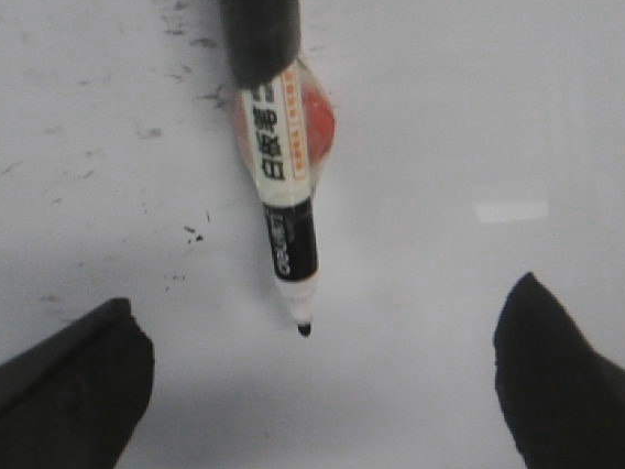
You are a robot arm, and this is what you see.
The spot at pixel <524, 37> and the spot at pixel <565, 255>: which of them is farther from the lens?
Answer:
the spot at pixel <565, 255>
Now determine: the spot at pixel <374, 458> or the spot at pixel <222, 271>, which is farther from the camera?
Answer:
the spot at pixel <374, 458>
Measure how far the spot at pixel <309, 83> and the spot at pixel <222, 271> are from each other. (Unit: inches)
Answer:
3.2 inches
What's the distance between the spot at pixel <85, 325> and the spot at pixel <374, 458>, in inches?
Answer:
9.1 inches
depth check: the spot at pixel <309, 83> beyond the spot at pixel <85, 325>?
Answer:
yes
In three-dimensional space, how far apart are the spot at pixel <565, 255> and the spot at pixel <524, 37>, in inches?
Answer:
3.6 inches
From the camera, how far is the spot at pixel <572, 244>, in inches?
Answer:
8.1 inches
